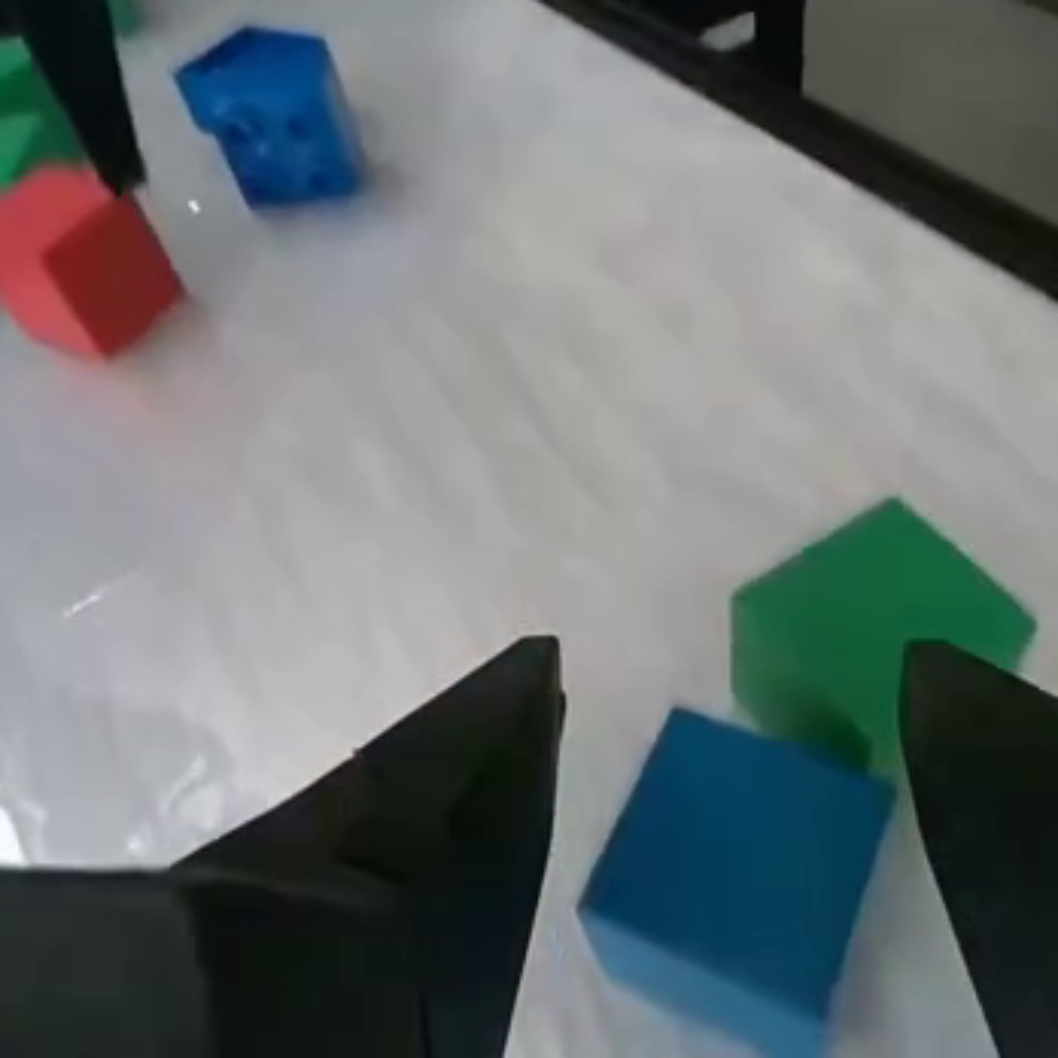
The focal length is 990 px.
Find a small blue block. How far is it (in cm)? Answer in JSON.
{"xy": [734, 871], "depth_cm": 11.8}
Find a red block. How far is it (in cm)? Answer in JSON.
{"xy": [65, 247], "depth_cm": 22.0}
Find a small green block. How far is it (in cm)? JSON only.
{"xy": [883, 588], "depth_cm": 14.0}
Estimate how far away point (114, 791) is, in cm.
16.4
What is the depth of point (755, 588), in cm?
14.3
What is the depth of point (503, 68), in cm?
32.2
